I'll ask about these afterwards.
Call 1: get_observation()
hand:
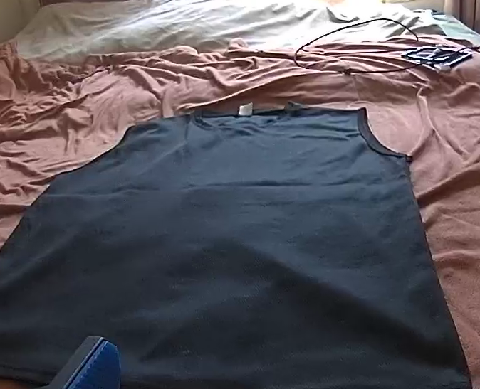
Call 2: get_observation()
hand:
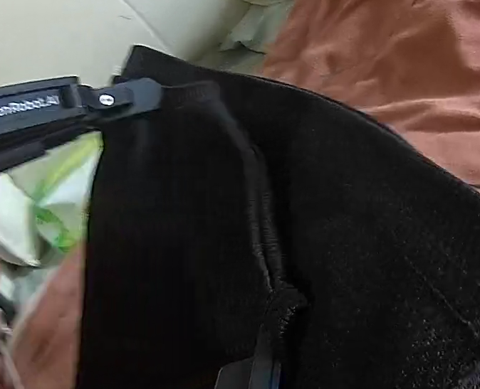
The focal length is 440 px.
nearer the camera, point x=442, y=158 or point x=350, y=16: Point x=442, y=158
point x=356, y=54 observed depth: 12.9 in
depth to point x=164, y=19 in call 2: 19.3 in
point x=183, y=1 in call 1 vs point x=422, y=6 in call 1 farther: Point x=422, y=6 in call 1
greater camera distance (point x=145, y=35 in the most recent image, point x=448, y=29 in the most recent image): Point x=145, y=35 in the most recent image
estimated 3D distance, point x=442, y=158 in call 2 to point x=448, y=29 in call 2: 4.1 in
